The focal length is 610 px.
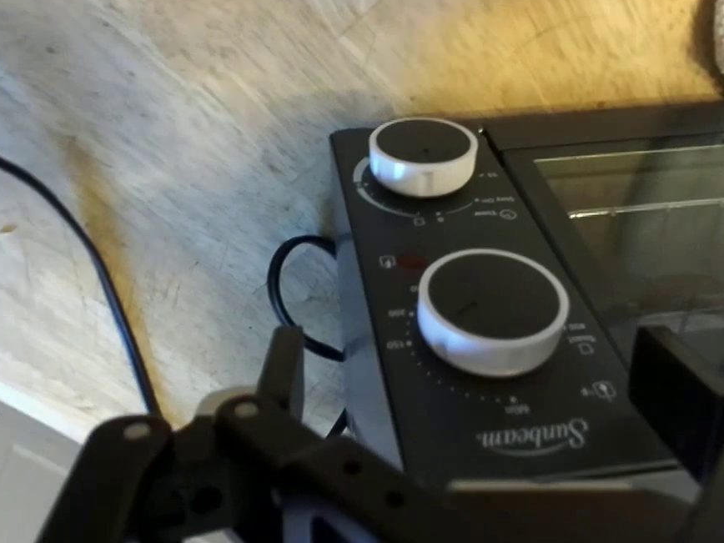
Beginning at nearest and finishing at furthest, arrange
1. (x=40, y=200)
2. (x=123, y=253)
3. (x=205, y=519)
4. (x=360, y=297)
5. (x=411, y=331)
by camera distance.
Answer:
(x=205, y=519) < (x=411, y=331) < (x=360, y=297) < (x=40, y=200) < (x=123, y=253)

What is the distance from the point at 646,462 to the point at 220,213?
238 millimetres

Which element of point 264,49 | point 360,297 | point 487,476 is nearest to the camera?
point 487,476

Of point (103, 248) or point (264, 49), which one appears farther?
point (103, 248)

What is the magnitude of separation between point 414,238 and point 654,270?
95mm

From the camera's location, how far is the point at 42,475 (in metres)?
1.45

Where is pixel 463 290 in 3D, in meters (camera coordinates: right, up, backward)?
(0.031, -0.006, -0.185)

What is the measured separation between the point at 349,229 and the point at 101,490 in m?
0.15

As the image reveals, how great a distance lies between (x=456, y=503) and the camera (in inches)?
3.13

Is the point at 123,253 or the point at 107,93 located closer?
the point at 107,93

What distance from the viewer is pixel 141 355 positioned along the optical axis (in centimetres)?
37.1

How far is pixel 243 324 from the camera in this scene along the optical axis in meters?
0.37

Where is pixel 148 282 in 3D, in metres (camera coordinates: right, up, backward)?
(-0.120, -0.006, -0.343)

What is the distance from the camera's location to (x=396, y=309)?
0.20 meters

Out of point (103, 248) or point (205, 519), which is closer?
point (205, 519)

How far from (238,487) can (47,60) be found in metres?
0.24

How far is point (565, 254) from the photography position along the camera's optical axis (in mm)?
222

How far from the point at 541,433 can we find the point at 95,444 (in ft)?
0.36

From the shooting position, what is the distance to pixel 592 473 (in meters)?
0.15

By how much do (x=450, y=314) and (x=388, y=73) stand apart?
6.27 inches

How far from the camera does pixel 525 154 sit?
0.894 feet

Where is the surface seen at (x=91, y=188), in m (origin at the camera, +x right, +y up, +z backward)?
(-0.137, 0.042, -0.308)

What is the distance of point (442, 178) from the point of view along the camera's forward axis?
0.23 meters
